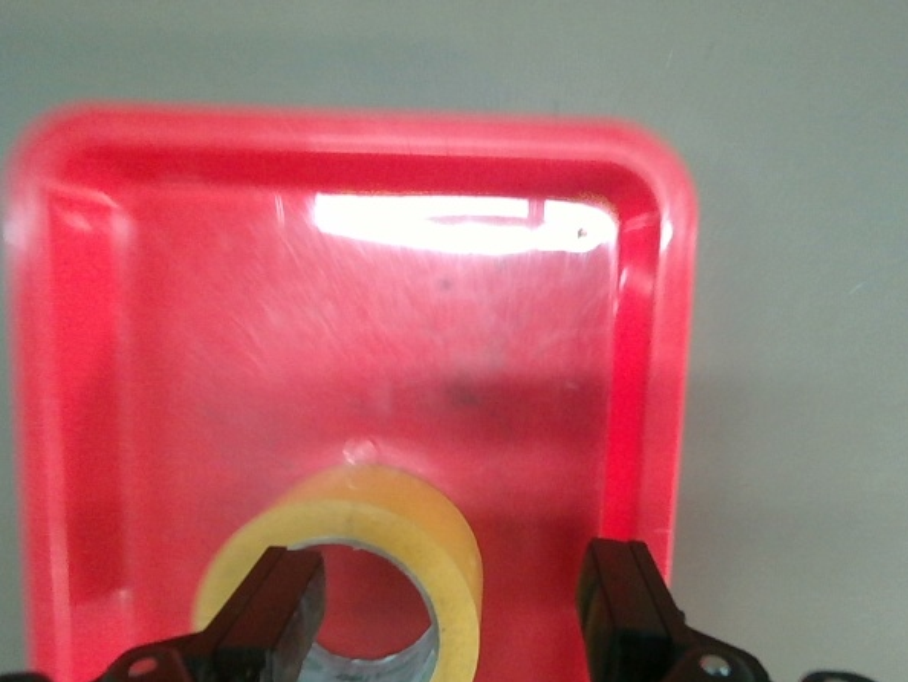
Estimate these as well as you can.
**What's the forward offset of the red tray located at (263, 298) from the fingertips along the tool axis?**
103 mm

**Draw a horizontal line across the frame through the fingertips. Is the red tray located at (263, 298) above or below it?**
above

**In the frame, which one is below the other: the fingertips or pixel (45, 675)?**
pixel (45, 675)

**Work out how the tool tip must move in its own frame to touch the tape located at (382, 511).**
left: 26 mm; up: 8 mm; forward: 37 mm

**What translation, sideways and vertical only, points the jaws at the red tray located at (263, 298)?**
left: 88 mm; up: 79 mm

